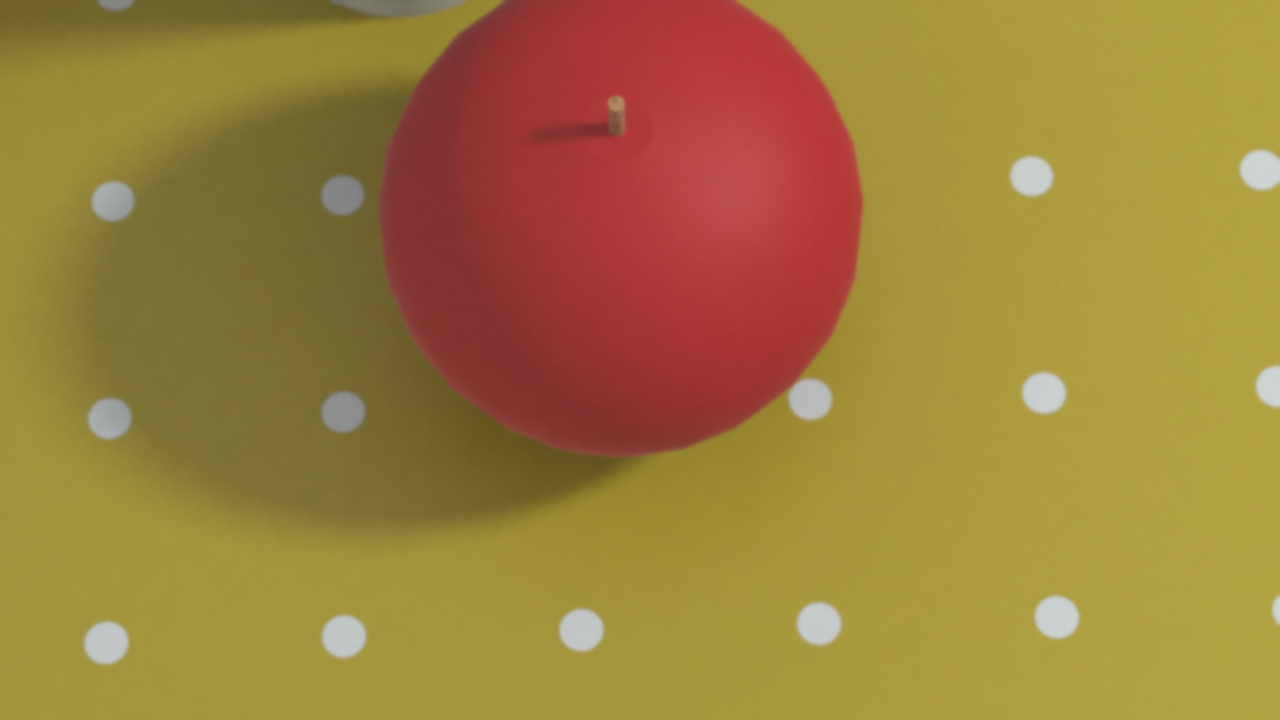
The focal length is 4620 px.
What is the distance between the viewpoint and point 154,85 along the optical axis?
2.629 feet

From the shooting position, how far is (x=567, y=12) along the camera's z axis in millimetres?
733

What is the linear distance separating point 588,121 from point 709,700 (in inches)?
4.12

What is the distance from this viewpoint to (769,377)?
0.736m

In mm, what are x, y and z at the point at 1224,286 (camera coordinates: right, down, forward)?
(99, -13, 786)

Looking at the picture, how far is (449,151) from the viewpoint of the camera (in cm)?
72.7

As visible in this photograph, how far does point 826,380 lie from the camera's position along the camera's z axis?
2.564 ft

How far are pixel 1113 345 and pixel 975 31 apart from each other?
0.062m

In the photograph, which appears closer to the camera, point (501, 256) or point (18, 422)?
point (501, 256)

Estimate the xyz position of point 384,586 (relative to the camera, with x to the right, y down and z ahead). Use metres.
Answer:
(-0.043, 0.038, 0.770)

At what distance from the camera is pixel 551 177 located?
2.355 feet

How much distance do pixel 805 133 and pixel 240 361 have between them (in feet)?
0.373

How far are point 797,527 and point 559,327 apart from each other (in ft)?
0.240

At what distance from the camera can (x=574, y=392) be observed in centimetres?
72.7

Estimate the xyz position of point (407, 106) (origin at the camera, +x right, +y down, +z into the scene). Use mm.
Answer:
(-38, -41, 746)

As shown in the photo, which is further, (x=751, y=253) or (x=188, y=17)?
(x=188, y=17)

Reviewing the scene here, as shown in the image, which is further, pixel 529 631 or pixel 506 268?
pixel 529 631

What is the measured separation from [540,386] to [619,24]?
5.8cm

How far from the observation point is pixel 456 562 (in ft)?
2.531

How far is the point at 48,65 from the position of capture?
80.3cm

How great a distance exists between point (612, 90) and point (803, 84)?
0.034 metres
